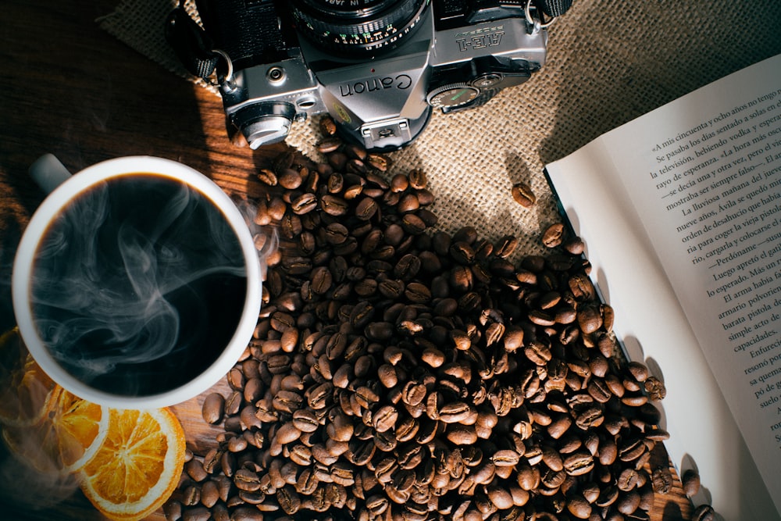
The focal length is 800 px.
Please report the distance between the lens and the white coffee cup at (136, 281). Reply in plain English.
=> The depth is 308 mm.
I'd like to know the width of the white coffee cup at (136, 281). Reply in plain English.
=> 94 mm wide.
